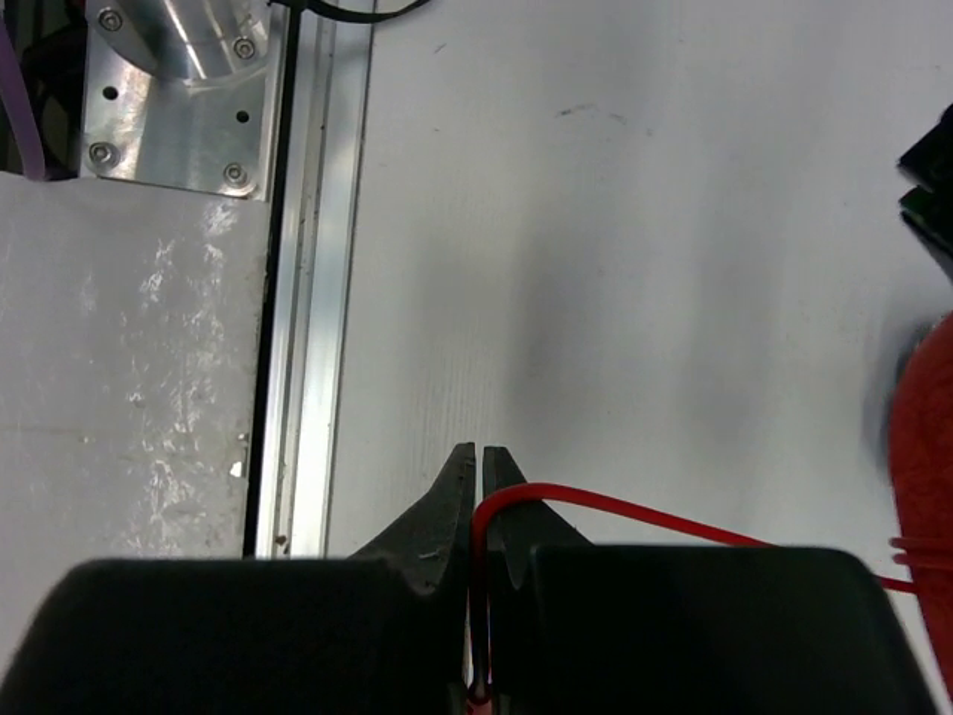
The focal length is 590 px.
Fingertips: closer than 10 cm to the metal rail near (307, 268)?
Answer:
no
